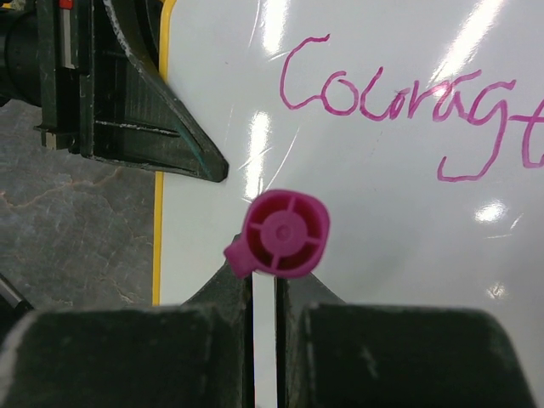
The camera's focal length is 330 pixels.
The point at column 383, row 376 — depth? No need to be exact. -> Close to 30 mm.
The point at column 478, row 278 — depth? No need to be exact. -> Close to 164 mm.
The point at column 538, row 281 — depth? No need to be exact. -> Close to 155 mm.
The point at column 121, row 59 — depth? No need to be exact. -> Close to 193 mm.
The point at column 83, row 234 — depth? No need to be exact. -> Close to 358 mm.
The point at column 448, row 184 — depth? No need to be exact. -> Close to 160 mm.
